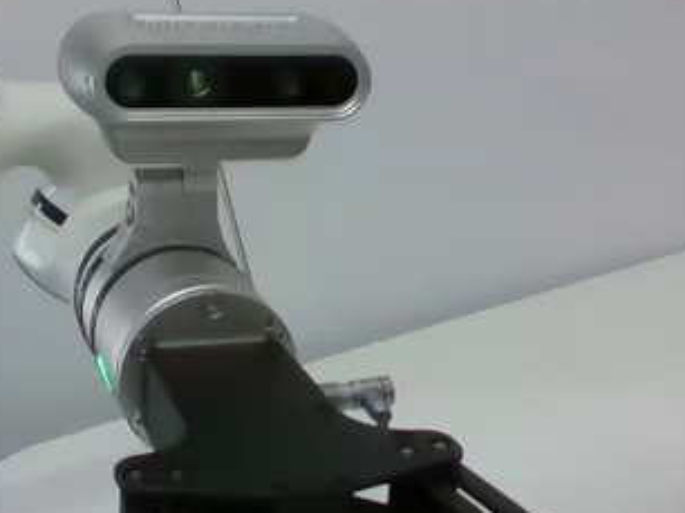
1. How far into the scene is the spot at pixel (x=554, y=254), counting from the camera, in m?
0.960
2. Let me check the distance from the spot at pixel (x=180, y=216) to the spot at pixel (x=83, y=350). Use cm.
39.1
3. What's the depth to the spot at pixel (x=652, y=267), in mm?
970
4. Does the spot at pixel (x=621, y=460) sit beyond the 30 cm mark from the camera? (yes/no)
Yes
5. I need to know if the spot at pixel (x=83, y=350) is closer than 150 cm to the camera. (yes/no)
Yes
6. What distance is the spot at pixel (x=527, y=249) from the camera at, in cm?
95.4
